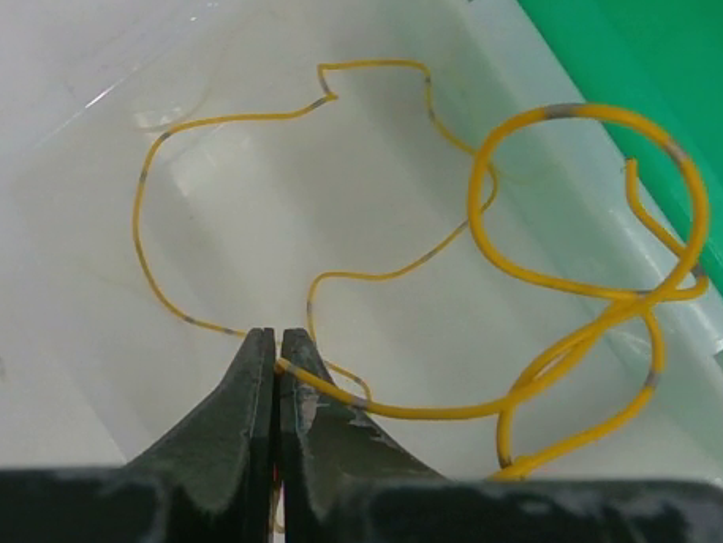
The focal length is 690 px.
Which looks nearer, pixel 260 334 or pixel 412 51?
pixel 260 334

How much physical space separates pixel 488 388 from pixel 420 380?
0.069ft

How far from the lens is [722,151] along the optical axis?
210 mm

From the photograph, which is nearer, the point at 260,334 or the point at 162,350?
the point at 260,334

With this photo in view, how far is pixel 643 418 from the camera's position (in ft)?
0.707

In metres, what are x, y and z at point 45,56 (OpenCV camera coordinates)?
(-0.105, -0.072, 0.215)

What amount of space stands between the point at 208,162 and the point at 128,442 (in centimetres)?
9.8

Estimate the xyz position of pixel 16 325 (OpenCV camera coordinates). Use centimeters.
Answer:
(-11.9, 1.9, 22.3)

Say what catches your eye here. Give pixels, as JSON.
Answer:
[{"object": "clear bin", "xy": [84, 206]}, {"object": "separate yellow cable", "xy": [529, 277]}]

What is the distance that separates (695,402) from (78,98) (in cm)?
20.9

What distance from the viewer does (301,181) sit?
21.4cm

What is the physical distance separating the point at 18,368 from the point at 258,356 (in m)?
0.146

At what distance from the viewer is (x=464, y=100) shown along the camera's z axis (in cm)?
20.9

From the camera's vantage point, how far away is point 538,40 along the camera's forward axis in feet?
0.442

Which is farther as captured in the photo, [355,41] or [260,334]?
[355,41]

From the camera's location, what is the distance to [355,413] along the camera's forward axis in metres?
0.097

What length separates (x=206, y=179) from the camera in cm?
21.5

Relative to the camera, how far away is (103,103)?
215 mm
